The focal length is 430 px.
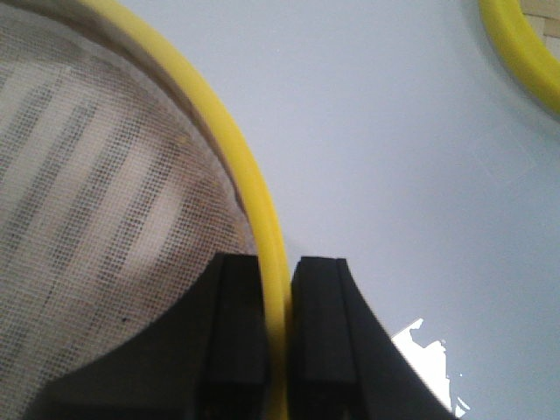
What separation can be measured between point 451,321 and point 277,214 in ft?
0.373

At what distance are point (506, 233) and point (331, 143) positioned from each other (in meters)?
0.119

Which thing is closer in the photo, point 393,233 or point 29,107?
point 29,107

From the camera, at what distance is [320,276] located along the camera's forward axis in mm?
104

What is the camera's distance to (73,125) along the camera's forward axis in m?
0.156

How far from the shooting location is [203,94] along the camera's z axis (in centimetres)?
10.3

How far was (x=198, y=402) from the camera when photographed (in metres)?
0.064

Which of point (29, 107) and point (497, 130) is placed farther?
point (497, 130)

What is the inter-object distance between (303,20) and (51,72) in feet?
0.578

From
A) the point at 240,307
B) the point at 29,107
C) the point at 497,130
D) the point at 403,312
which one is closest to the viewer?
the point at 240,307

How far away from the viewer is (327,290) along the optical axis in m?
0.099

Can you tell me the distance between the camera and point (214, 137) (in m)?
0.103

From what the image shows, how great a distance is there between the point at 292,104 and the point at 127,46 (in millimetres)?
154

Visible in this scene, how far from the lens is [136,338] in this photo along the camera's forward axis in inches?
3.03

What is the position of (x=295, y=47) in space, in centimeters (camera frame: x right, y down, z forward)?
(0.9, -9.3, 27.9)

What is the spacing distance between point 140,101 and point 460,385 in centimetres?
21.5

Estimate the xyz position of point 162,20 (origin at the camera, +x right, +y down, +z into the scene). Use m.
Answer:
(-0.075, -0.107, 0.272)

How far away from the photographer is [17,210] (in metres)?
0.152

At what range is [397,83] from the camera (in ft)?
0.924

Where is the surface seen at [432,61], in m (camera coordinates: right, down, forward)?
(0.102, -0.086, 0.290)

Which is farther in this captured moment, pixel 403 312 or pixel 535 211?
pixel 535 211

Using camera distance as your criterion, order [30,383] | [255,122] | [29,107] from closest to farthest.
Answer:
[30,383], [29,107], [255,122]

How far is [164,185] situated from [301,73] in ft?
0.499
